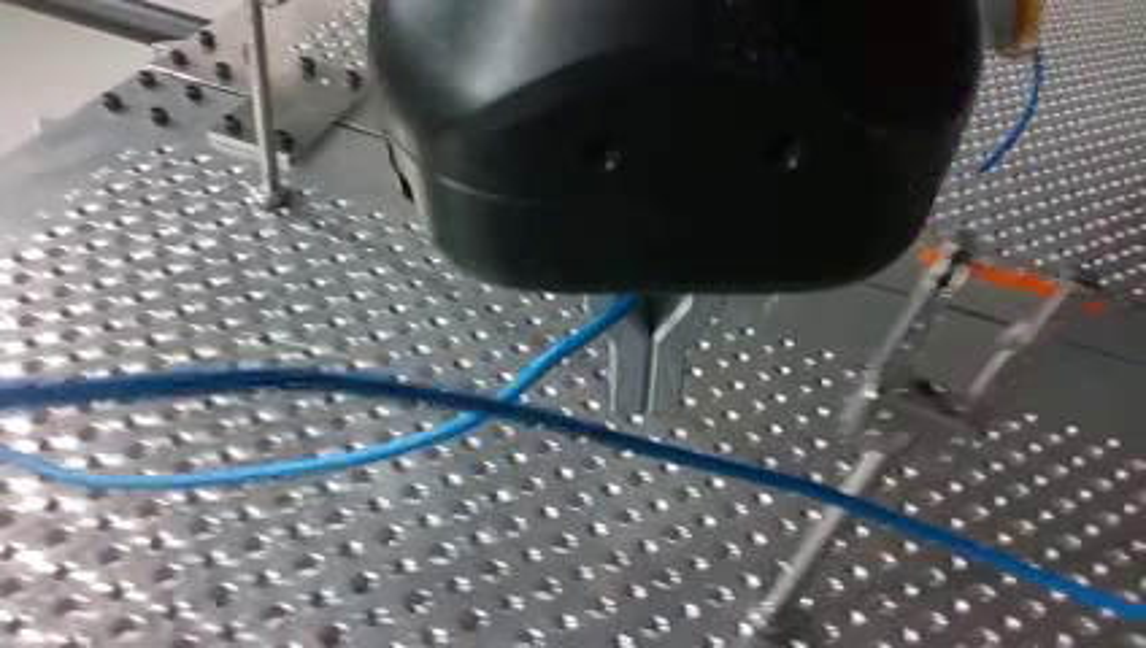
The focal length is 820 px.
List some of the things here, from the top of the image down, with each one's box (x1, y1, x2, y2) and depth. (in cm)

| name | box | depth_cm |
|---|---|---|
| metal post | [243, 0, 292, 208] | 41.8 |
| metal plate | [208, 59, 365, 167] | 48.2 |
| metal plate | [0, 78, 1146, 648] | 38.4 |
| metal post | [749, 451, 889, 629] | 28.4 |

